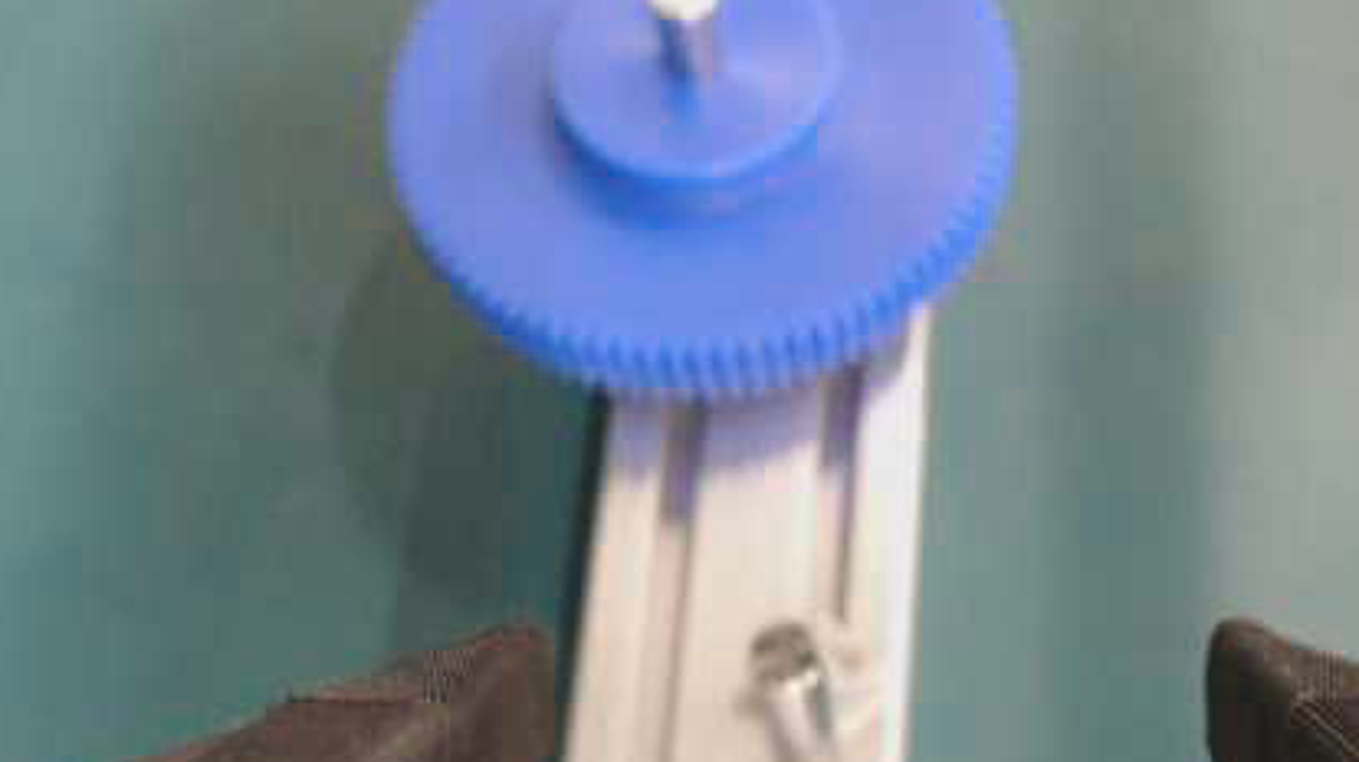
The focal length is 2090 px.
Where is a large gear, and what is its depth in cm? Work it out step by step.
Position in the image: (707, 96)
Endpoints: (392, 114), (1012, 147)
Span in pixels = √((1012 - 392)² + (147 - 114)²) = 621 px
Physical span ≈ 12.3 cm
Depth = focal length × physical span / span in pixels = 2090 × 12.3 / 621 = 41.4 cm
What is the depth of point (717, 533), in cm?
40.5
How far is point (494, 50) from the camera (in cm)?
41.5
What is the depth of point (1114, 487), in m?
0.431
